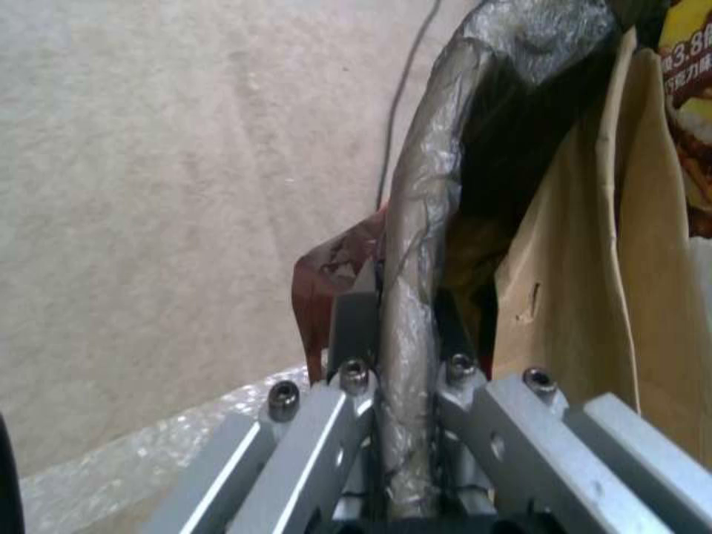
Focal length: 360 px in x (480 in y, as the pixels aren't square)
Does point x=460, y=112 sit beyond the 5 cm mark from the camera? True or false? true
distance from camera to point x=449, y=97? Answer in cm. 12.3 cm
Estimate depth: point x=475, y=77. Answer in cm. 12.6 cm
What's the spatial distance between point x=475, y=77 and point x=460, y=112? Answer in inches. 0.5 in
